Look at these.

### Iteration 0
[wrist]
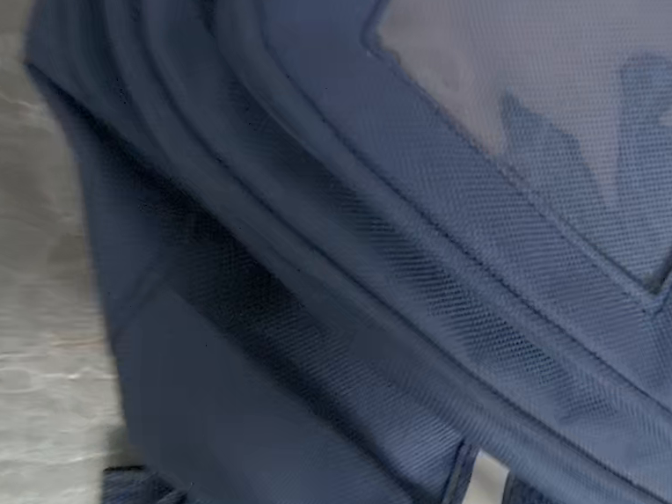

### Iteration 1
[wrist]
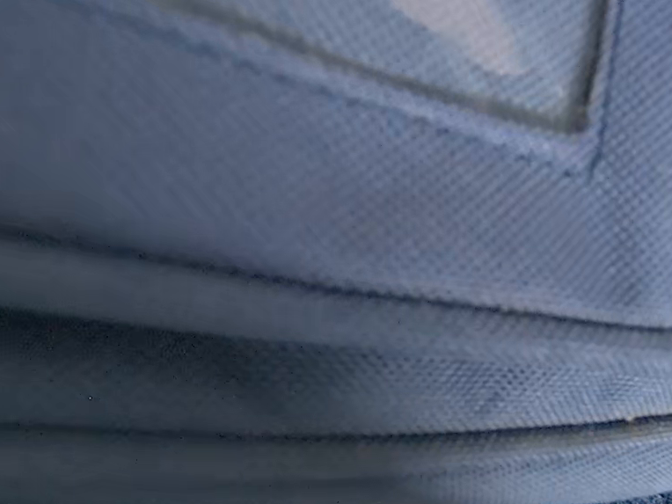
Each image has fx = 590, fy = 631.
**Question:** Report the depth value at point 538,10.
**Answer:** 7.0 cm

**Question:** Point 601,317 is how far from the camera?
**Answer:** 7.8 cm

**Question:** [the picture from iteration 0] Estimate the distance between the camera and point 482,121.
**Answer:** 11.4 cm

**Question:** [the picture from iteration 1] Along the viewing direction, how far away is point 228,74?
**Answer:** 6.5 cm

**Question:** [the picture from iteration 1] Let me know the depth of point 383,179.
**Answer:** 6.9 cm

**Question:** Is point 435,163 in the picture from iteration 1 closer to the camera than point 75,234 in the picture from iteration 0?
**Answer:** Yep

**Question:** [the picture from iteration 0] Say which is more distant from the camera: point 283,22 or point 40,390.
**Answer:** Point 40,390

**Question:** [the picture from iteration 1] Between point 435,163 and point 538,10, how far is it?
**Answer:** 2.1 cm

